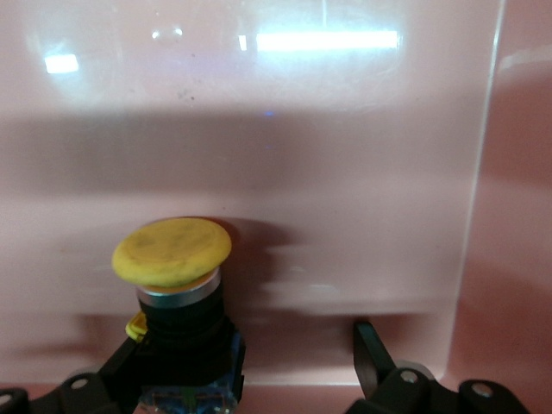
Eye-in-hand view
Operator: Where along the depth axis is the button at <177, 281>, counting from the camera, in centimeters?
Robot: 10.7 centimeters.
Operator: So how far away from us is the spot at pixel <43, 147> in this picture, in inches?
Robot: 4.9 inches.
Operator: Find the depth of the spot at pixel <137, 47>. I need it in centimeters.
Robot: 11.2 centimeters.
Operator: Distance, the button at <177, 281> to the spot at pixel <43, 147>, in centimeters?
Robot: 7.5 centimeters.
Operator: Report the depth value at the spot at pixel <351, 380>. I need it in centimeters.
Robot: 15.6 centimeters.
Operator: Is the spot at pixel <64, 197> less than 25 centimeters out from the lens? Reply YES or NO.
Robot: YES.
